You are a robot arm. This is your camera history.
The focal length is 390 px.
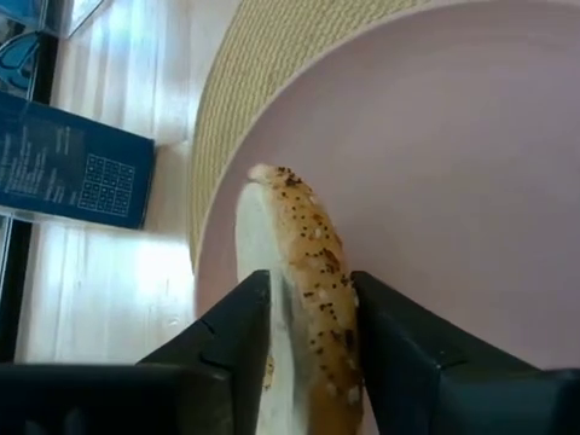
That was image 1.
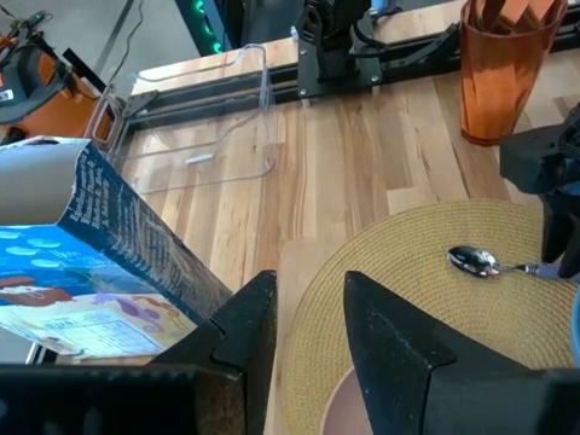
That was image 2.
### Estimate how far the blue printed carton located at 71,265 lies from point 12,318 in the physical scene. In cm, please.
15.1 centimeters

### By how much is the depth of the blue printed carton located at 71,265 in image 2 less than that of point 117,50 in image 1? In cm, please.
13.4 centimeters

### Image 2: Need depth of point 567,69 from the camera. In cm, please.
54.3 centimeters

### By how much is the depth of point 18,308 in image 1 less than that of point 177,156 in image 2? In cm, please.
22.0 centimeters

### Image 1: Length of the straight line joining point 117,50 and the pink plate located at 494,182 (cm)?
38.6 centimeters

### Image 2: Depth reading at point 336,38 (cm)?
55.6 centimeters

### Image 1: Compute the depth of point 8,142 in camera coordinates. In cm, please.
21.8 centimeters

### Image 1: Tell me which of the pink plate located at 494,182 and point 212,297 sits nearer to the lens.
the pink plate located at 494,182

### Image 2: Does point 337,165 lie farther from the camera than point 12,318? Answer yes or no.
yes

